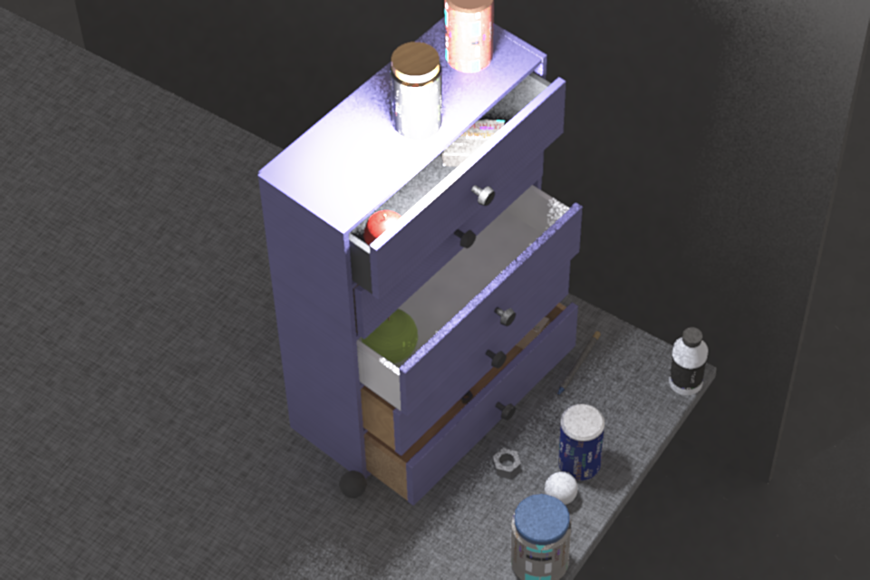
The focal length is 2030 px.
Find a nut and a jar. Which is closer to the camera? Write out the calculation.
Nut: pixel (509, 457), depth ≈ 314.5 cm
Jar: pixel (416, 91), depth ≈ 266.4 cm
Depths: 266.4 < 314.5
Closer: jar
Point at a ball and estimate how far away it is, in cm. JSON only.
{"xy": [352, 484], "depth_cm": 308.5}
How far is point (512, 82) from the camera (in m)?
2.811
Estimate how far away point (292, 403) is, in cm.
313.2
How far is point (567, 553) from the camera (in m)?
2.987
